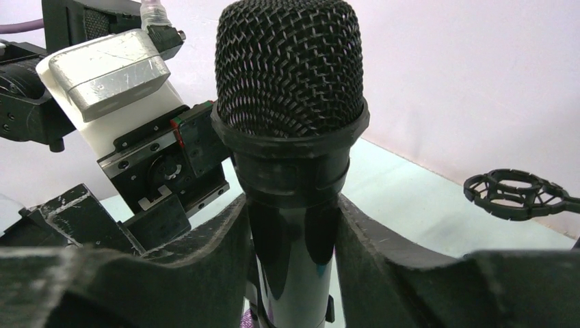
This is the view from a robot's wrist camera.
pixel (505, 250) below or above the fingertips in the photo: below
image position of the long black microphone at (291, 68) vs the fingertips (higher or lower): higher
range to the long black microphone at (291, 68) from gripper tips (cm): 8
